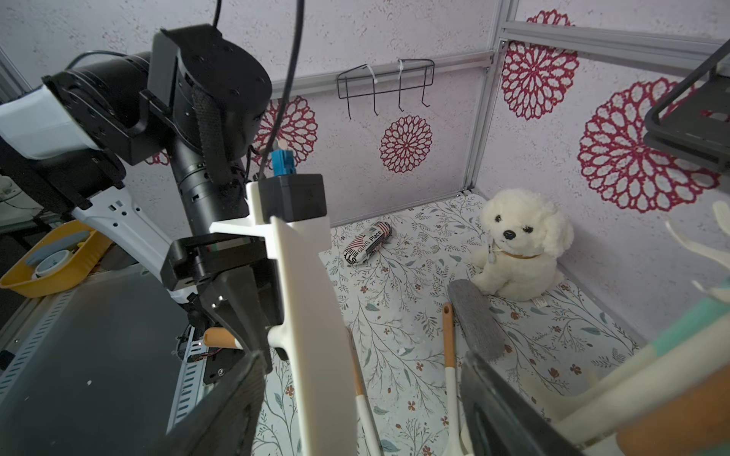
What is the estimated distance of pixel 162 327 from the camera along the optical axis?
575 mm

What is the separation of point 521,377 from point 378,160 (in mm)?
592

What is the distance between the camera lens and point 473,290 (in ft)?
1.793

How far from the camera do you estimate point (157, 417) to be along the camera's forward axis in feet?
1.464

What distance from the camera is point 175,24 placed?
0.487m

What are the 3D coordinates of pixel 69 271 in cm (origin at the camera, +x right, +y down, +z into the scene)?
(-75.4, 11.6, 65.7)

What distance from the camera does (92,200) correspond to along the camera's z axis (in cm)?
34.7

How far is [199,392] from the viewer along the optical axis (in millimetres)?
469

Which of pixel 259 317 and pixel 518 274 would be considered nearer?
pixel 259 317

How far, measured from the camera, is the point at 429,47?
2.078 feet

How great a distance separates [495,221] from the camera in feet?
1.609

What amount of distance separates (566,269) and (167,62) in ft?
2.645

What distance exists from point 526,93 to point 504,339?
0.544m

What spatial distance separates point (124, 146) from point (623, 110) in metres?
0.713

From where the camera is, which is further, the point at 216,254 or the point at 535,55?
the point at 535,55

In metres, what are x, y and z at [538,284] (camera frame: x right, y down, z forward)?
(0.368, 0.119, 0.530)

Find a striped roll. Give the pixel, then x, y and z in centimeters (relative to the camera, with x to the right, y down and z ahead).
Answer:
(367, 241), at (1.5, 4.4, 67.0)

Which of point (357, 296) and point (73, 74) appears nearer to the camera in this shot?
point (73, 74)
